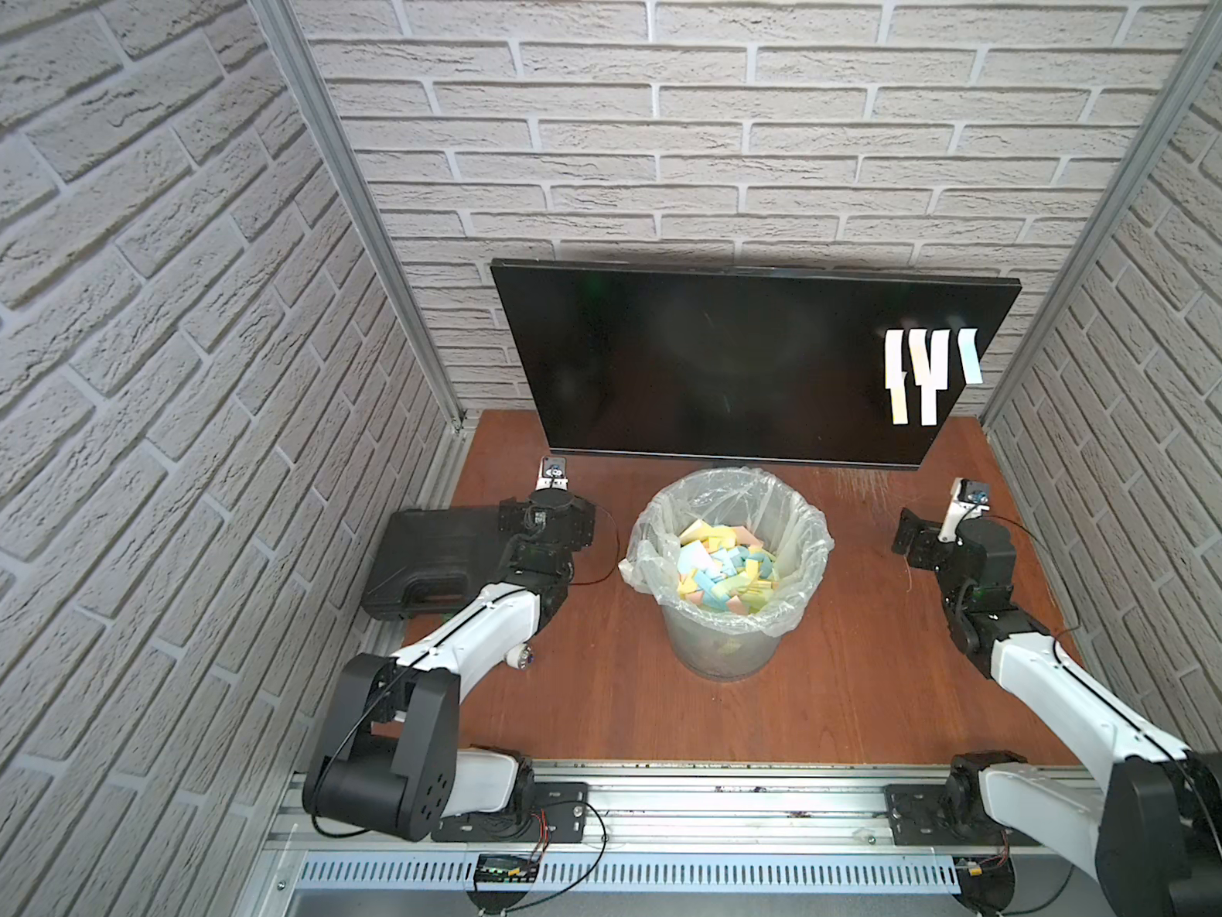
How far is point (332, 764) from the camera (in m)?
0.436
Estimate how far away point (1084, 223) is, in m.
0.925
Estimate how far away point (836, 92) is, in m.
0.783
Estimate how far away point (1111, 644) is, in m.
0.907
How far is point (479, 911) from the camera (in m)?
0.684
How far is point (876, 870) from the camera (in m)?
0.720
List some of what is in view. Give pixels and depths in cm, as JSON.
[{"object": "black plastic case", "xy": [425, 554], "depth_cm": 93.2}]
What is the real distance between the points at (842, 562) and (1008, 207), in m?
0.650
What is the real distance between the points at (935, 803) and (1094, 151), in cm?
97.7
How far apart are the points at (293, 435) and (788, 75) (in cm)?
83.3
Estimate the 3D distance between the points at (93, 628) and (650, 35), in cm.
89.1
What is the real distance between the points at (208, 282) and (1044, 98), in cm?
109.3
